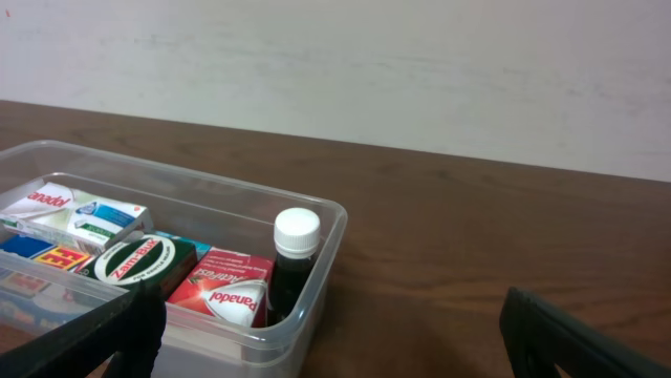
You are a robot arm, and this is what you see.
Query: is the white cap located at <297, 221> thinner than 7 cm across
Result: yes
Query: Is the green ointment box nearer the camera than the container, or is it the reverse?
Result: the green ointment box
